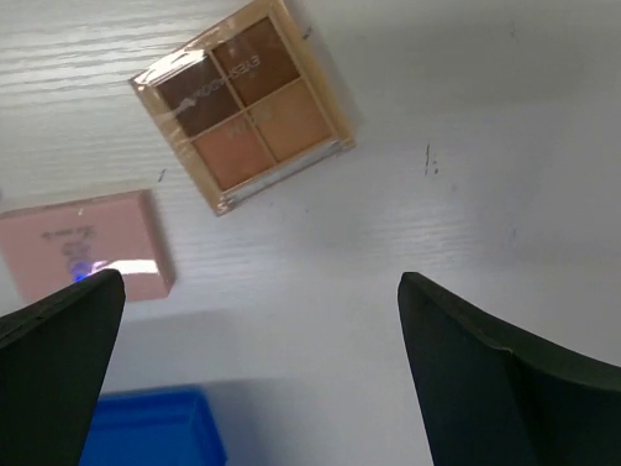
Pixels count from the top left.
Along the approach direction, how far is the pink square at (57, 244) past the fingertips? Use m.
0.053
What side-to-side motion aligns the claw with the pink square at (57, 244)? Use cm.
left 9.6
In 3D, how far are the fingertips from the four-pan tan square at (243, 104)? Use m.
0.080
